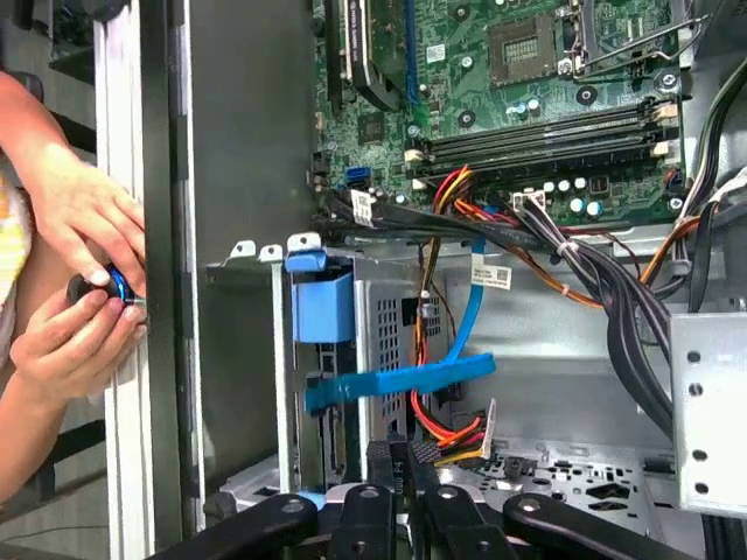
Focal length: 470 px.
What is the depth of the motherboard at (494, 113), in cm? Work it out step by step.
Real size ≈ 24.0 cm
Edges: (316, 113), (678, 113)
Size in the image = 678 − 316 = 362 px
Depth = focal length × real size ÷ size in the image = 470 × 24.0 ÷ 362 = 31.2 cm
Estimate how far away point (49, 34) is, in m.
1.712
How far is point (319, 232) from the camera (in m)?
0.339
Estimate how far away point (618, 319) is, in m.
0.194
